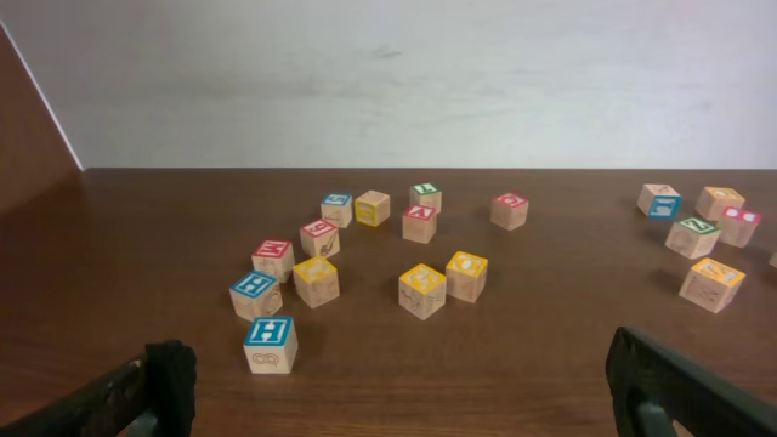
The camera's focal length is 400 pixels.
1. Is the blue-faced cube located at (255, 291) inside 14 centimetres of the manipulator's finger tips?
no
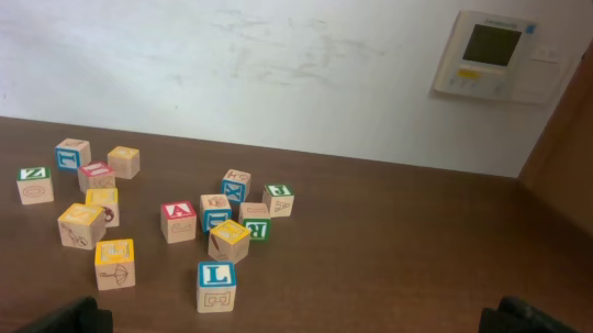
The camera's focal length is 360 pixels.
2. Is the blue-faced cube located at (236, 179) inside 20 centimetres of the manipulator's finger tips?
no
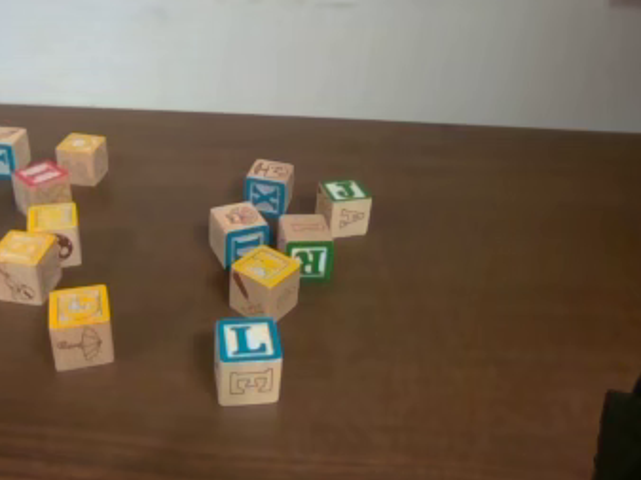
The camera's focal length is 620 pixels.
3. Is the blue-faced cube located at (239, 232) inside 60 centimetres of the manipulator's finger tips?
yes
